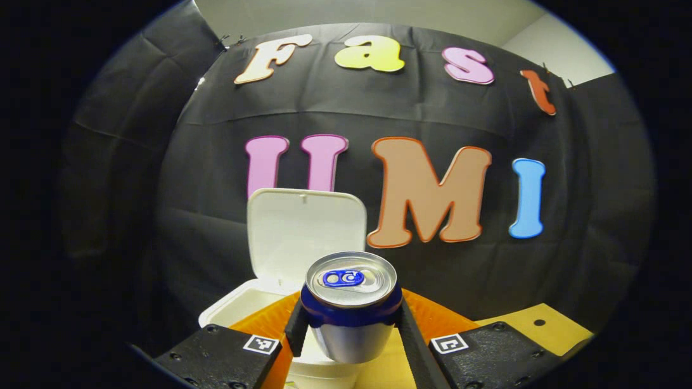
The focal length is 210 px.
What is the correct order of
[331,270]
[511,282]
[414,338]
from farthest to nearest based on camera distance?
[511,282], [331,270], [414,338]

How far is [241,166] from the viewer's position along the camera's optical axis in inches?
20.73

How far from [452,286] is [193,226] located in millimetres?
848

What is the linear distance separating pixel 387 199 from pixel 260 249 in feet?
0.98

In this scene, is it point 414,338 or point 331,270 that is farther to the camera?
point 331,270

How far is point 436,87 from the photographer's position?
0.47 meters

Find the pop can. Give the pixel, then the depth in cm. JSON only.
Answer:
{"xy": [350, 302], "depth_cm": 9.2}

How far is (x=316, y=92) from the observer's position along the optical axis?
0.51 meters

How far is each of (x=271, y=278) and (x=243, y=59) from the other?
0.90 metres

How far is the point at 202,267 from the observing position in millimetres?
520

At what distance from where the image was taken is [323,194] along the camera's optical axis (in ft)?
0.91

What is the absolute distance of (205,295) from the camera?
51.7cm

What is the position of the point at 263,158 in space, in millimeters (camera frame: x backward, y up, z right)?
(-515, 113, -230)

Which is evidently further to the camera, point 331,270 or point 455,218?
point 455,218

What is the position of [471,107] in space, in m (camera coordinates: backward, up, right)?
(-0.448, 0.292, 0.364)

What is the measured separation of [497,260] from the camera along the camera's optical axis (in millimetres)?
445

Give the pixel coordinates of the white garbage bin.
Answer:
(323,375)

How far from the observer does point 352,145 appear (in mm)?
480

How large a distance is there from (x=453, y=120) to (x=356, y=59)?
0.38m
